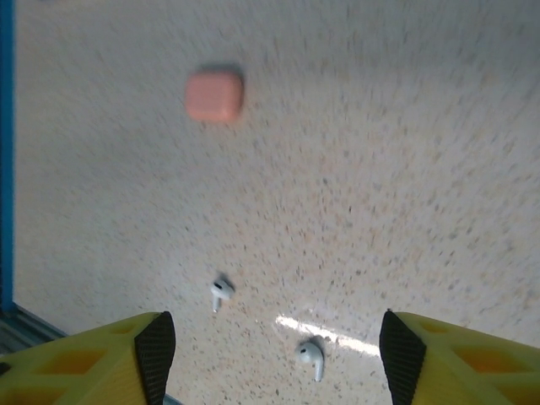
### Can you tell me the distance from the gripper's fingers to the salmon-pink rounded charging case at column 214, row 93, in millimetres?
239 millimetres.

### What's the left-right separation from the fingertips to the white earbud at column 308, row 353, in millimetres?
Right: 28 millimetres.

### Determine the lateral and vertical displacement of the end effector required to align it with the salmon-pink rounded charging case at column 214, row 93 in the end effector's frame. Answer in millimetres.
Left: 51 millimetres and up: 33 millimetres.

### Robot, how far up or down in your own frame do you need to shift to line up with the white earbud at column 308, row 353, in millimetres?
Down: 148 millimetres.

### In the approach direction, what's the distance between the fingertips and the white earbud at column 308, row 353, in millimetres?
114 millimetres.

